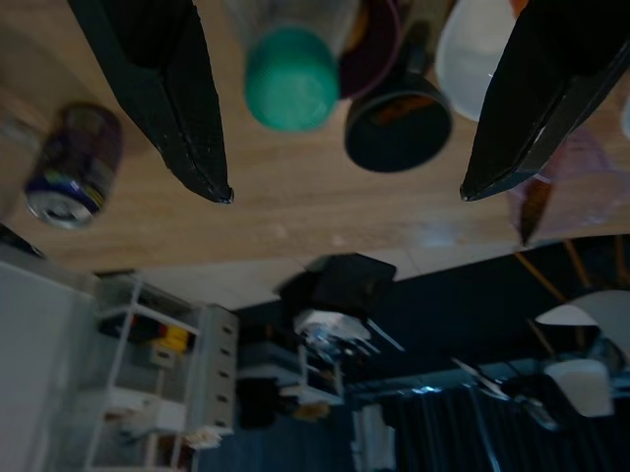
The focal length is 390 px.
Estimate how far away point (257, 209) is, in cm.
55.7
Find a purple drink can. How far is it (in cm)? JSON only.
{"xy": [74, 161], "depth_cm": 36.9}
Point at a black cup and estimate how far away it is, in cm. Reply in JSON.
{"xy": [399, 122], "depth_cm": 37.4}
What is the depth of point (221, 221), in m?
0.583
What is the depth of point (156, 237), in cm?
62.2
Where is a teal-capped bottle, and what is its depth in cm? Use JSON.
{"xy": [291, 79], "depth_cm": 12.4}
